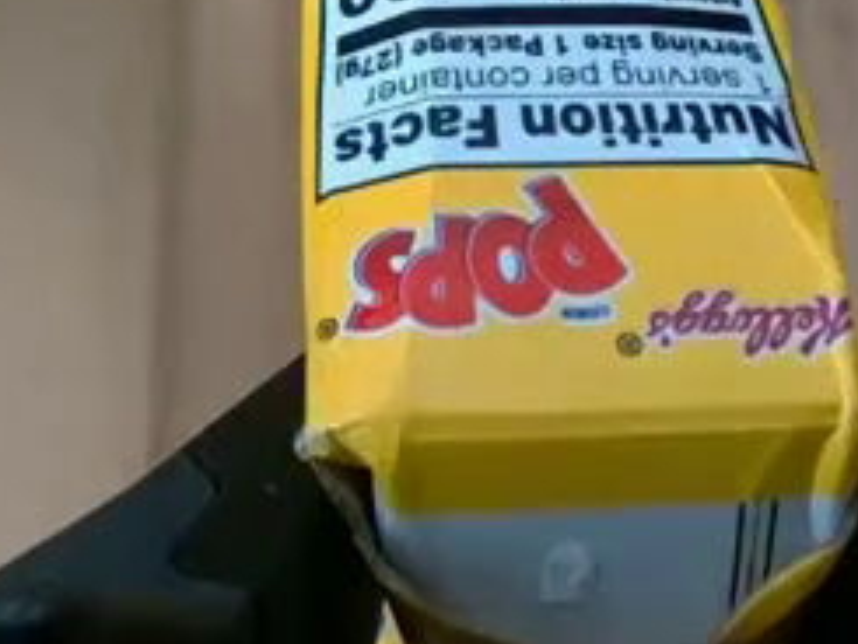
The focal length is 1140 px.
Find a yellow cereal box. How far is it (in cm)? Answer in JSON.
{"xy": [607, 414], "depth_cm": 6.3}
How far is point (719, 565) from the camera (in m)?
0.068
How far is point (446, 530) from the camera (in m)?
0.065
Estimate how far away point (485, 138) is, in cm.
7.4
